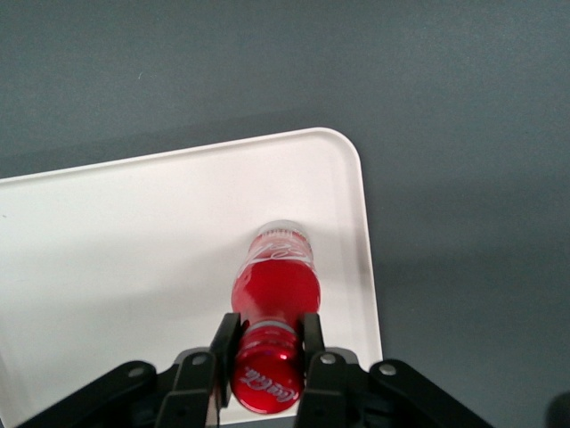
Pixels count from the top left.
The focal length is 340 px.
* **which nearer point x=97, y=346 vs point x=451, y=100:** Point x=451, y=100
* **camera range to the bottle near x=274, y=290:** 0.16 m
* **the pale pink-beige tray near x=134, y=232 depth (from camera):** 0.30 m
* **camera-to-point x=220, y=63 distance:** 0.27 m
